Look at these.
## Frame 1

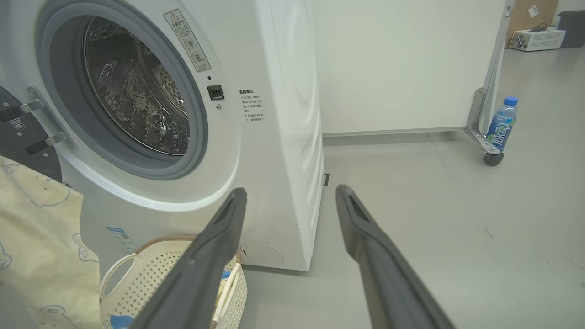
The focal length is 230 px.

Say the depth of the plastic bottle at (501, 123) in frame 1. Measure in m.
0.755 m
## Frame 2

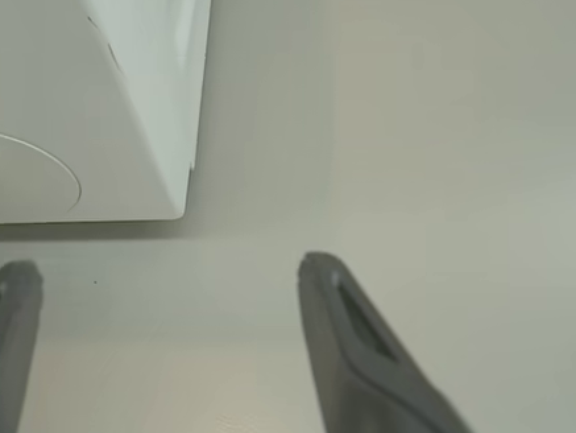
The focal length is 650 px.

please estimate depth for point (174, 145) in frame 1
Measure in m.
0.556 m
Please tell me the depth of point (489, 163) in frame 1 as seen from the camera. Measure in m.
0.746 m
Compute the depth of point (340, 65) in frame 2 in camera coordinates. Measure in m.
0.483 m
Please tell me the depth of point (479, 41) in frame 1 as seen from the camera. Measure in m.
0.688 m
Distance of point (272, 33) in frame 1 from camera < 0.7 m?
yes
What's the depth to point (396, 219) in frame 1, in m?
0.648 m
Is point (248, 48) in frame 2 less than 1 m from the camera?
yes
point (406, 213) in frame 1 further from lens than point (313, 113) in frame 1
yes
